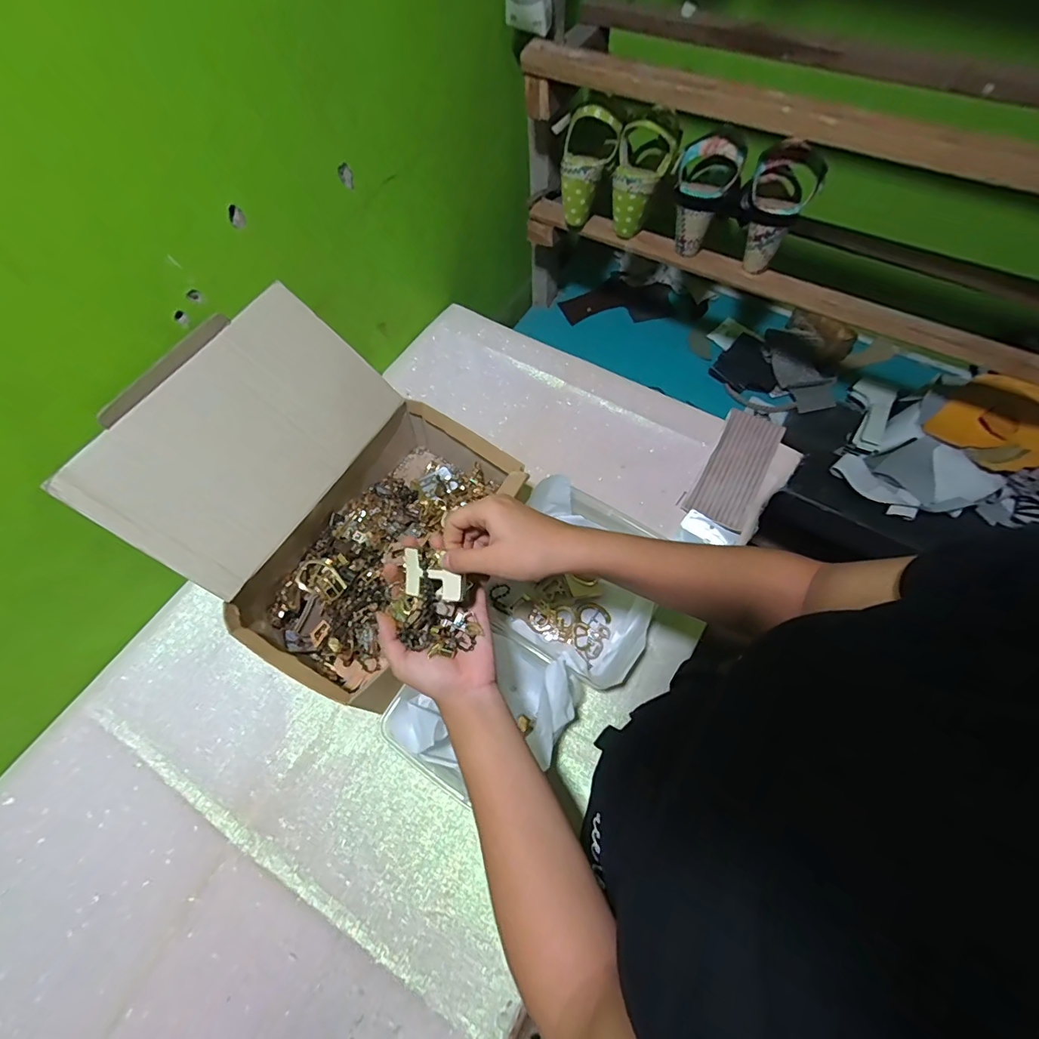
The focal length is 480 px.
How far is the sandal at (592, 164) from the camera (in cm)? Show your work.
Opposite edges: (599, 104), (572, 230)
Real size ≈ 19.2 cm
Size in pixels = sqrt((599 - 572)^2 + (230 - 104)^2) = 129 px
Distance = focal length * real size / size in pixels = 480 * 19.2 / 129 = 71.4 cm
